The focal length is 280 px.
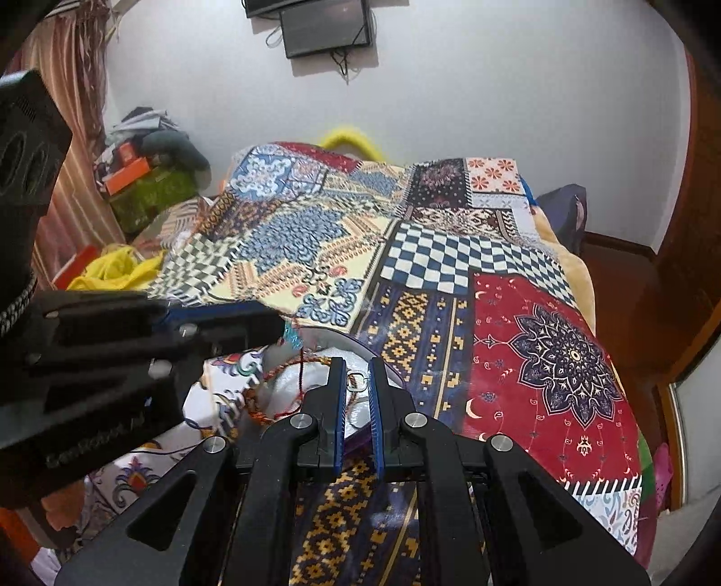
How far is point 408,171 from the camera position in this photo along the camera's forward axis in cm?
67.0

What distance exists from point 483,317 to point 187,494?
219 millimetres

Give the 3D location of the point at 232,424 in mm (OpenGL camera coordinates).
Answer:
(-86, -91, -174)

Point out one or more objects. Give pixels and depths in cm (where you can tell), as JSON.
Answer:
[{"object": "braided orange bracelet", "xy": [271, 397]}, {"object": "patchwork bedspread", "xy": [541, 352], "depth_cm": 17.0}, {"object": "shallow clear bowl", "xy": [316, 343]}, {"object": "small metal ring", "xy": [356, 381]}]

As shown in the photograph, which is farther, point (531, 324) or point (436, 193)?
point (436, 193)

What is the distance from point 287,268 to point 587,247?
1.712 m

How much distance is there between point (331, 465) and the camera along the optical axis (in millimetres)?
65

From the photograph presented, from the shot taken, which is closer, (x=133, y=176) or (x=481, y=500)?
(x=481, y=500)

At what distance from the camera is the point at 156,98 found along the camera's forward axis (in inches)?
43.16

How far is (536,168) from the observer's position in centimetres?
104.6

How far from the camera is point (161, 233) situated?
92.2 cm

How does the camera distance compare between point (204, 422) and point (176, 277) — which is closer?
point (204, 422)

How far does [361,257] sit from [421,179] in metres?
0.448

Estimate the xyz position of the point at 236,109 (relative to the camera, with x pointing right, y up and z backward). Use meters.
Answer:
(-0.626, 1.024, -1.167)

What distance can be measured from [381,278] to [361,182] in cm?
43.3

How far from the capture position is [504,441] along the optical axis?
0.208ft

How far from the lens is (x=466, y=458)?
64 mm

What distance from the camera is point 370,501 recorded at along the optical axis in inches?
4.83
